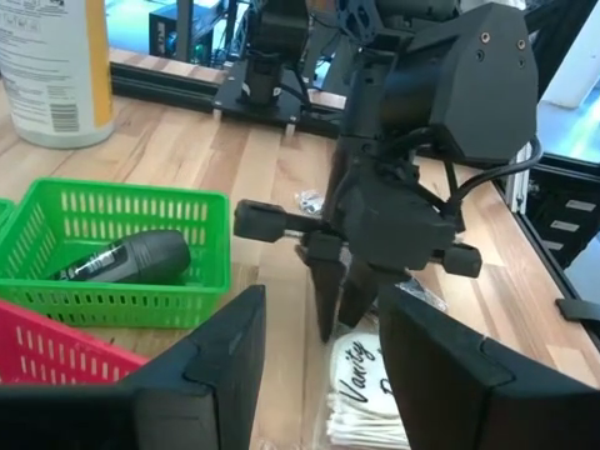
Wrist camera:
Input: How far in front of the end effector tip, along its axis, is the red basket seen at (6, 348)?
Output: Along where the gripper points, the separation between its tips and the red basket seen at (6, 348) is 4.1 inches.
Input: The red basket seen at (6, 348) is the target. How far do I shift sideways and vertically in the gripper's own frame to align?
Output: The sideways and vertical offset from the gripper's axis to the red basket seen at (6, 348) is 7.1 inches left and 3.7 inches down.
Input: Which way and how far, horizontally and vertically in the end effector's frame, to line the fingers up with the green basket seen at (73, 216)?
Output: To line the gripper up with the green basket seen at (73, 216) in its own frame, it should move 7.6 inches left and 2.0 inches down.
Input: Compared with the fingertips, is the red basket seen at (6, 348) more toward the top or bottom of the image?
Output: The red basket seen at (6, 348) is closer to the bottom edge than the fingertips.
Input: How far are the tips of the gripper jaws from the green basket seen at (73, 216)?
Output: Distance from the fingertips to the green basket seen at (73, 216): 11.7 inches.
